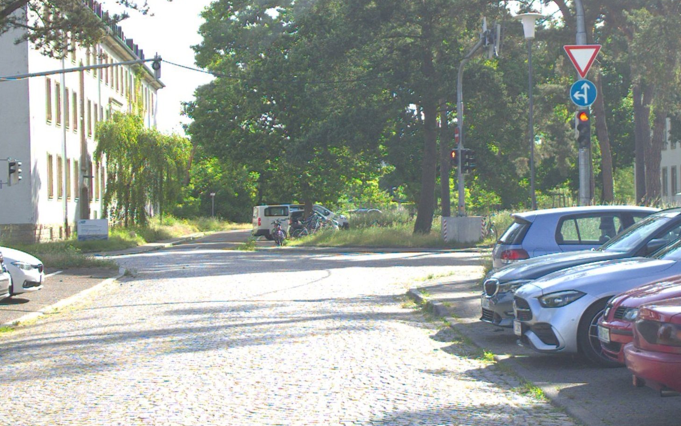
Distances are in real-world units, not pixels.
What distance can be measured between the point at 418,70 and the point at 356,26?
4.14m

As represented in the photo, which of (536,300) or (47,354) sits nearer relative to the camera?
(536,300)

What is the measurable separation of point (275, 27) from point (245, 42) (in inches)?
64.3

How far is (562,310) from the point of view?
15184 millimetres

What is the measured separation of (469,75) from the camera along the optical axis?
200 feet

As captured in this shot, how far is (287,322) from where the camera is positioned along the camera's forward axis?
20.9 m

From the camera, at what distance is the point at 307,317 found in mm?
21879

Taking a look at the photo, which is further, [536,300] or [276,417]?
[536,300]

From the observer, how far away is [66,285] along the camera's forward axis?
3232 cm

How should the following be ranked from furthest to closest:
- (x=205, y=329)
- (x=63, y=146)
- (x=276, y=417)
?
(x=63, y=146), (x=205, y=329), (x=276, y=417)

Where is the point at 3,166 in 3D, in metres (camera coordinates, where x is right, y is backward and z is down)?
(-14.31, -68.26, -1.94)

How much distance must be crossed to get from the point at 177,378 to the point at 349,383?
5.06ft

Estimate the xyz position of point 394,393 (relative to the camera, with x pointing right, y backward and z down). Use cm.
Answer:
(44, -1315, 147)

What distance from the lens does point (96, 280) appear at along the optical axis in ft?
113

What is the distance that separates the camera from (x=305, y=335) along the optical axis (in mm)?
18898

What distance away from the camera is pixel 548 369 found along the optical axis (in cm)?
1533

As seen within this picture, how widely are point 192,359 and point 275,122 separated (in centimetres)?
5950

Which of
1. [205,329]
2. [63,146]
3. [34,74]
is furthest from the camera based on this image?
[63,146]

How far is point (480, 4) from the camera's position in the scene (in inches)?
2263

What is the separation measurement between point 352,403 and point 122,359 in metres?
4.51

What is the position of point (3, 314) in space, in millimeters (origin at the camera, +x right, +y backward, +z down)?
(-5038, -23943, 1511)

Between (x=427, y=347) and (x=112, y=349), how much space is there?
3452 millimetres

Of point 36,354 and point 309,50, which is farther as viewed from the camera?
point 309,50
